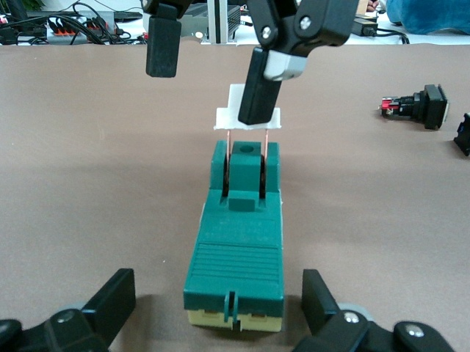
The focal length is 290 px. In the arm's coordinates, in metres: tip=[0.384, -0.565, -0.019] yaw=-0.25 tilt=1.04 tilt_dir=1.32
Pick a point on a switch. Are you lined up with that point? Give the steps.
Switch: at (237, 246)
Going straight down, the gripper lands at: (219, 286)
Offset right in the image ≈ 0.010 m
Offset up in the image ≈ -0.005 m (measured in the arm's xy plane; from this camera angle, the point appears above the landing spot)
Image right, in the arm's axes = (cos(yaw), sin(yaw)) = (cos(-0.25), sin(-0.25)) = (0.969, -0.247)
Image up, in the arm's axes = (-sin(yaw), cos(yaw)) = (0.247, 0.969)
Move = offset right * image right + offset up * image up = 0.010 * (0.969, -0.247) + (-0.005) * (0.247, 0.969) = (0.008, -0.007) m
Goal = tip + move = (0.384, -0.565) + (0.008, -0.007) = (0.392, -0.572) m
Distance to move = sqrt(0.008^2 + (-0.007)^2) = 0.011 m
Lined up (within 0.02 m)? 0.011 < 0.02, so yes
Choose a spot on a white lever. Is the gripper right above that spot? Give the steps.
White lever: at (226, 110)
Going straight down, the gripper lands at: (219, 286)
Offset right in the image ≈ 0.005 m
Offset up in the image ≈ 0.074 m
Image right, in the arm's axes = (cos(yaw), sin(yaw)) = (cos(-0.25), sin(-0.25)) = (0.969, -0.247)
Image up, in the arm's axes = (-sin(yaw), cos(yaw)) = (0.247, 0.969)
Move = offset right * image right + offset up * image up = 0.005 * (0.969, -0.247) + 0.074 * (0.247, 0.969) = (0.023, 0.070) m
Goal = tip + move = (0.384, -0.565) + (0.023, 0.070) = (0.407, -0.495) m
Distance to move = sqrt(0.023^2 + 0.070^2) = 0.074 m
Lined up (within 0.02 m)? 0.074 >= 0.02, so no
